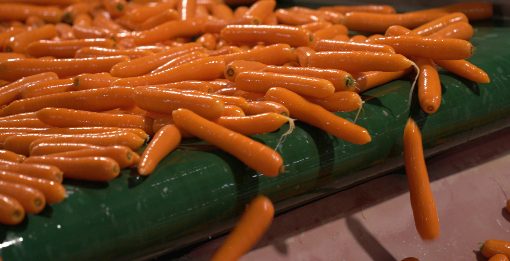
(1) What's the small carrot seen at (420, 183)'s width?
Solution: The true width of the small carrot seen at (420, 183) is 2.2 cm.
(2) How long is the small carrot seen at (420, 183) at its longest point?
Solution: From one end to the other, the small carrot seen at (420, 183) is roughly 14.1 cm.
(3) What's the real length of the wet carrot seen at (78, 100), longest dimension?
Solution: Lengthwise, the wet carrot seen at (78, 100) comes in at around 15.9 cm.
